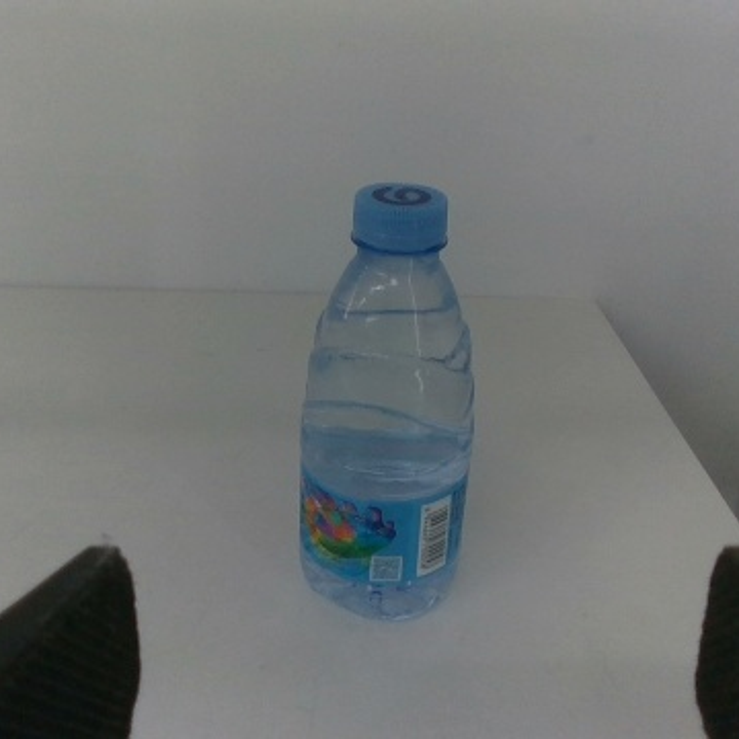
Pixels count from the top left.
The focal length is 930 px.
Q1. Distance of the bottle from the gripper fingertips (mm)?
A1. 207 mm.

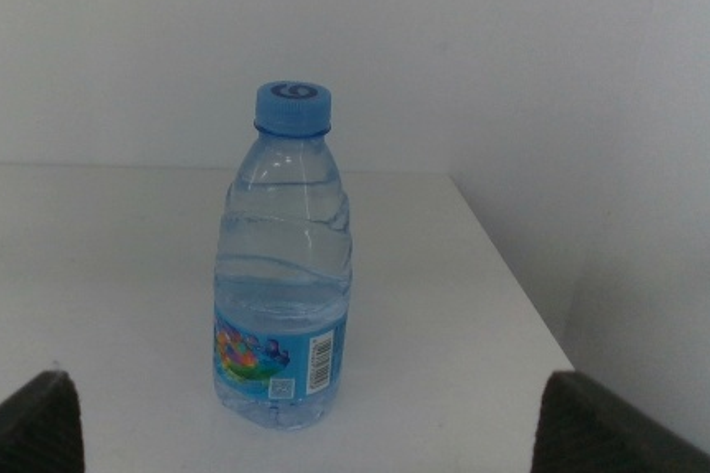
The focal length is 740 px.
Q2. Distance of the bottle from the gripper fingertips (mm)?
A2. 208 mm.

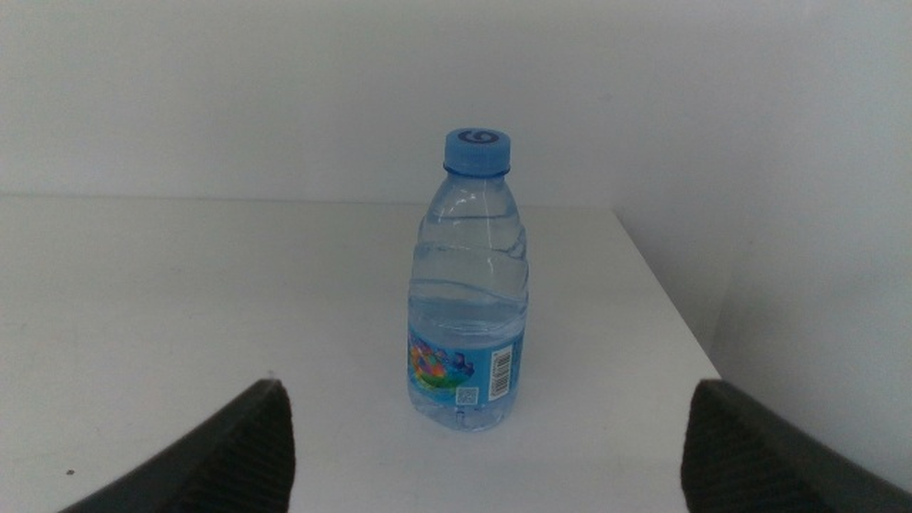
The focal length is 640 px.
Q3. Distance of the bottle from the gripper fingertips (mm)?
A3. 206 mm.

